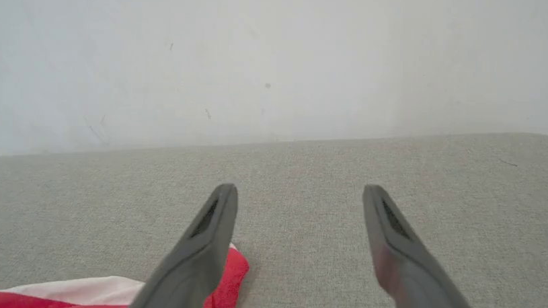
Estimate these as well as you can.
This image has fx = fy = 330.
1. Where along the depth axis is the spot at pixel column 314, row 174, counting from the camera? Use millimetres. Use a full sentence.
The camera is separated from the spot at pixel column 314, row 174 by 391 mm.
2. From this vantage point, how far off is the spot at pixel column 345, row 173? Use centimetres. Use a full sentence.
The camera is separated from the spot at pixel column 345, row 173 by 38.5 cm.
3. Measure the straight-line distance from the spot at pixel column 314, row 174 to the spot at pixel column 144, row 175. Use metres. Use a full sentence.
Measured in 3D, the distance from the spot at pixel column 314, row 174 to the spot at pixel column 144, row 175 is 0.222 m.
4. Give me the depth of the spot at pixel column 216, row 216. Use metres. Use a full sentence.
The depth of the spot at pixel column 216, row 216 is 0.091 m.
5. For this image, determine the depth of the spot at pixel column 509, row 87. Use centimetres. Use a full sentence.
The camera is separated from the spot at pixel column 509, row 87 by 49.3 cm.
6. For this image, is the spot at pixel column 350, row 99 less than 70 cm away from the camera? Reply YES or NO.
YES
